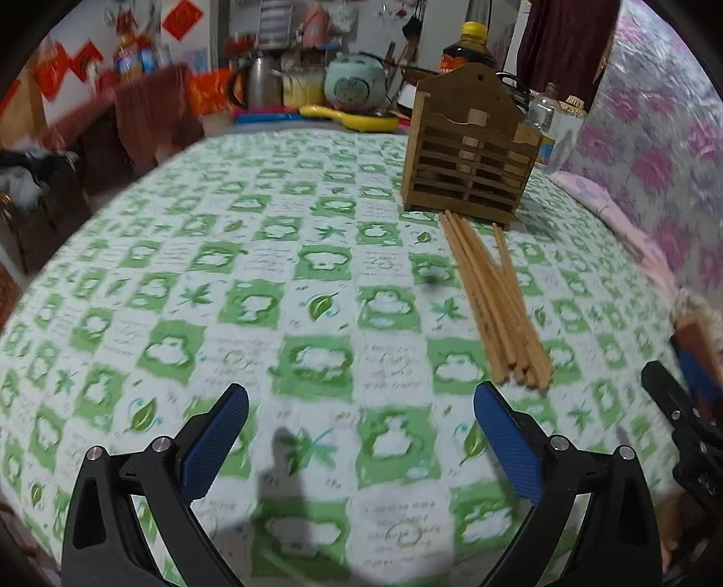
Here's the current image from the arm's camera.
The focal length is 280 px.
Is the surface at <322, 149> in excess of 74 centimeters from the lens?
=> no
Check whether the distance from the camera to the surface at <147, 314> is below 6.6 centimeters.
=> no
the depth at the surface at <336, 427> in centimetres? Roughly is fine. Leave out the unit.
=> 13
